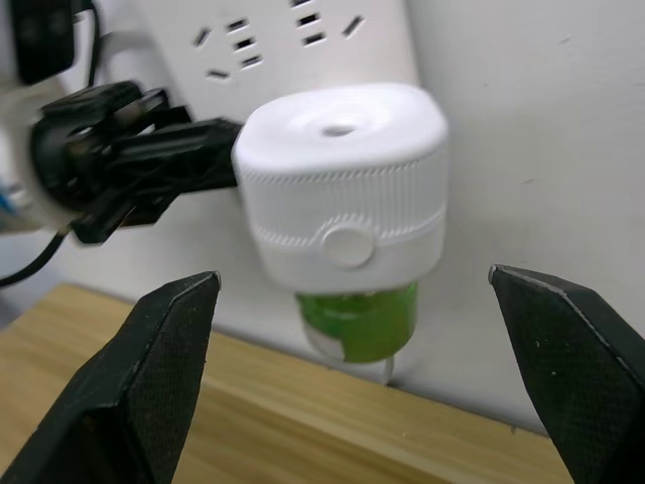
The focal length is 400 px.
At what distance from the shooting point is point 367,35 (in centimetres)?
14.7

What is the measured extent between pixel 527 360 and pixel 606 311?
21mm

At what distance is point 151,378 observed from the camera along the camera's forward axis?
64 millimetres

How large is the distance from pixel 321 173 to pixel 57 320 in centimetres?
53.8

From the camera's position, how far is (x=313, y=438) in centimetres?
31.5

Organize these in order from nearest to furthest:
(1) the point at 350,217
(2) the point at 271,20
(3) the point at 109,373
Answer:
(3) the point at 109,373, (1) the point at 350,217, (2) the point at 271,20

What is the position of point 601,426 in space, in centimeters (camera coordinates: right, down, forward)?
(4.6, 3.0, 6.3)

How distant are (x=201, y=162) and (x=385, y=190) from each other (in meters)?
0.09

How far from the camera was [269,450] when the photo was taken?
314mm

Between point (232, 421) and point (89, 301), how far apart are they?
29.8 centimetres

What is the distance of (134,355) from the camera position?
0.06 m

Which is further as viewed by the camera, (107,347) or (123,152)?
(123,152)

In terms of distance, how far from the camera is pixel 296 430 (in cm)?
32.2

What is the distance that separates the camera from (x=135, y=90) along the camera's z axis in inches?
7.03

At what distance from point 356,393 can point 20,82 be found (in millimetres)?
307

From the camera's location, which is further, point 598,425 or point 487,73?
point 487,73

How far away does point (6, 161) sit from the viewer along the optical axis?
14.8 centimetres

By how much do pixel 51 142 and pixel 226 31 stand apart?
0.08m

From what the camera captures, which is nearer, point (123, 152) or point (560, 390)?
point (560, 390)

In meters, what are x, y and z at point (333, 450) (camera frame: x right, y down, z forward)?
(0.009, 0.163, 0.305)

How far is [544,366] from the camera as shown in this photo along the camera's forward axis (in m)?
0.08

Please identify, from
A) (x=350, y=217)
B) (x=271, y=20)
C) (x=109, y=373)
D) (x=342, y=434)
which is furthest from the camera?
(x=342, y=434)

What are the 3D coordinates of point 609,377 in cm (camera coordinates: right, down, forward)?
(4.6, 2.2, 6.2)
